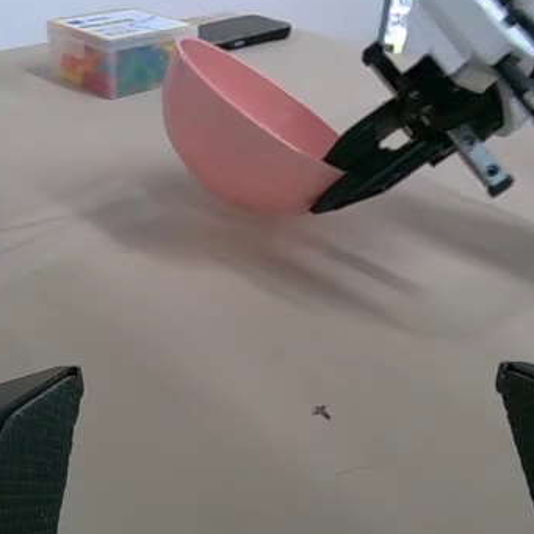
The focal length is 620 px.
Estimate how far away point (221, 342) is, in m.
0.313
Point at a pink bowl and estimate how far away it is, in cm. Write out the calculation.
Location: (246, 140)
Edge pixels: (166, 80), (318, 194)
Size in the image = sqrt((318 - 166)^2 + (194 - 80)^2) = 190 px
Actual size: about 10.9 cm
Depth = focal length * actual size / size in the image = 620 * 10.9 / 190 = 35.6 cm
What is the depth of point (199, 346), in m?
0.310
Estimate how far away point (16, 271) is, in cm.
36.0
